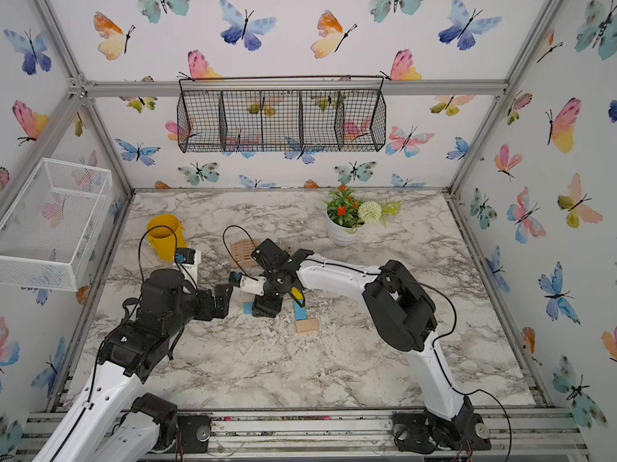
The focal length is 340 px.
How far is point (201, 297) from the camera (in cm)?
66.9
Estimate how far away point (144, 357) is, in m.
0.511
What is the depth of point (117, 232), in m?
1.180
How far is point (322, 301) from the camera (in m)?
0.960
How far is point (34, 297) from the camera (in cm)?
81.9
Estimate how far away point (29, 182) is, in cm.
69.8
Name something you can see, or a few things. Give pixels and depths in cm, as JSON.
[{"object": "tan building block", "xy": [306, 324], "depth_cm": 90.8}]
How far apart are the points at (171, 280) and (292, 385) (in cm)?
44.6
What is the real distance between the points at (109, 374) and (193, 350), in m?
0.406
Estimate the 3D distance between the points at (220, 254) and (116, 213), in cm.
44.8
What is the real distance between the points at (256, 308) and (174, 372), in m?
0.253
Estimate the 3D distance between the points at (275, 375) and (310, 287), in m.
0.286
